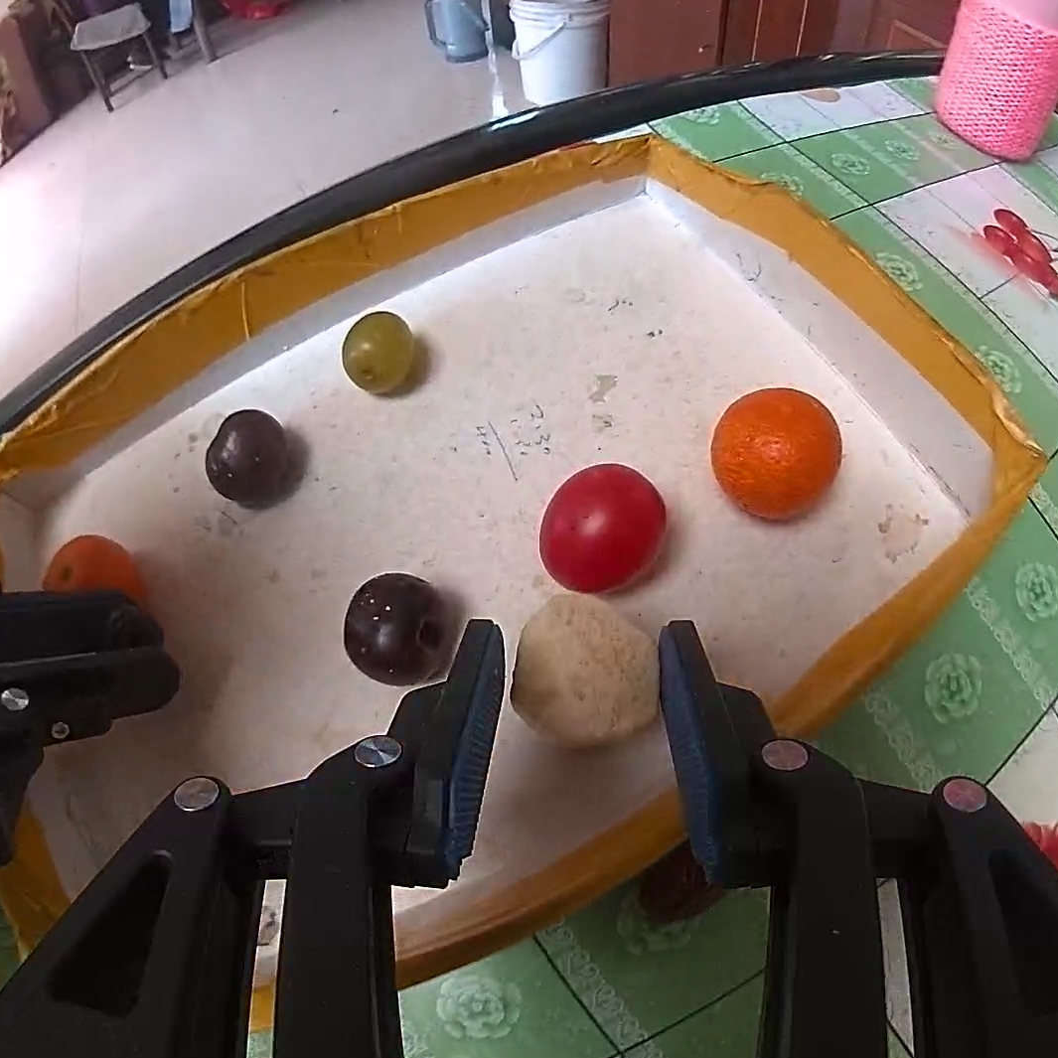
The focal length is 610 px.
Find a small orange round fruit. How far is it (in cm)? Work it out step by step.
Position in the image: (775, 442)
Edge pixels: (739, 506), (811, 396)
Size in the image = sqrt((811 - 739)^2 + (506 - 396)^2) = 131 px
Actual size: about 3.4 cm
Distance from the camera = focal length * actual size / size in the image = 610 * 3.4 / 131 = 15.8 cm
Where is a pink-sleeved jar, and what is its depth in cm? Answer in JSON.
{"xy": [1012, 57], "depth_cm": 21.1}
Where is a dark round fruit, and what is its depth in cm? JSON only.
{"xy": [393, 631], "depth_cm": 13.3}
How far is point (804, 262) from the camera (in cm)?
17.7
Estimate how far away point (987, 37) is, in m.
0.215
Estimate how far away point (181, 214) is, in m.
1.506
